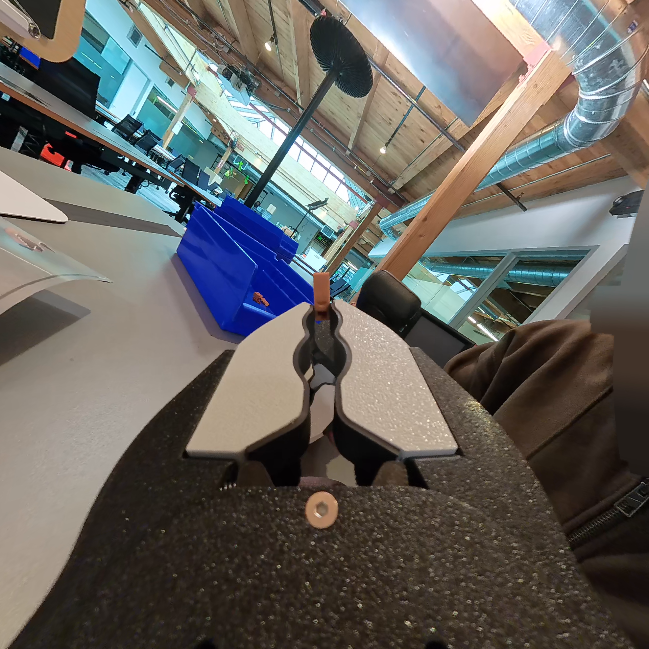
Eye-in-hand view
For the brown sleeve @ (548,404) and point (106,346), whose distance to the camera is larger? Answer: The brown sleeve @ (548,404).
Report the depth value at point (62,304). Roughly is fine. Answer: About 22 centimeters.
Tell me: the blue sorting bin @ (224,270) or the open instruction booklet @ (42,260), which is nearer the camera? Answer: The open instruction booklet.
Quick one: depth of the grey desk @ (105,351)? Roughly is fine. Answer: About 21 centimeters.
How far off is the open instruction booklet @ (42,260) from the blue sorting bin @ (224,270)? Roughly is fine. Answer: About 23 centimeters.
Quick one: point (30,217) or point (380,142), which is farther out from the camera? Answer: Point (380,142).
Less than 77 centimeters between the lens and point (216,303)? Answer: Yes.
Can you tell me which is farther away, point (633,67) or point (510,14)? Answer: Point (510,14).
